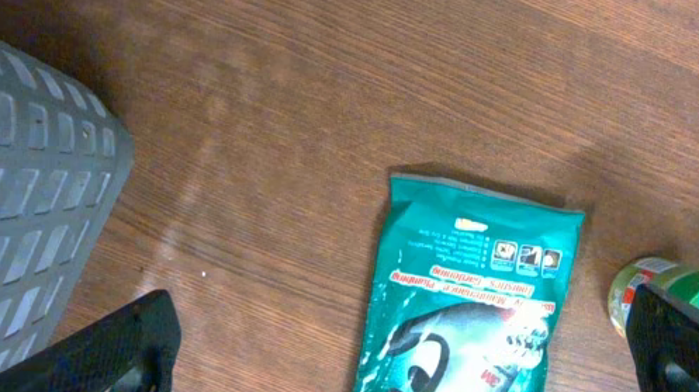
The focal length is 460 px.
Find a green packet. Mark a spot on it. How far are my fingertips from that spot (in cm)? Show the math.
Where the fingertips would meet: at (402, 313), depth ~ 9.5 cm
Green packet: at (478, 245), depth ~ 31.2 cm
Forward = object depth - fingertip depth = 31.2 - 9.5 = 21.7 cm
Right of the fingertips ~ 5.0 cm
Down from the fingertips ~ 3.0 cm
Straight-line distance = sqrt(forward**2 + right**2 + down**2) = sqrt(21.7**2 + 5.0**2 + 3.0**2) = 22.5 cm
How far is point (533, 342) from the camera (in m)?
0.309
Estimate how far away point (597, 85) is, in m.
0.352
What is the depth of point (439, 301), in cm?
31.3
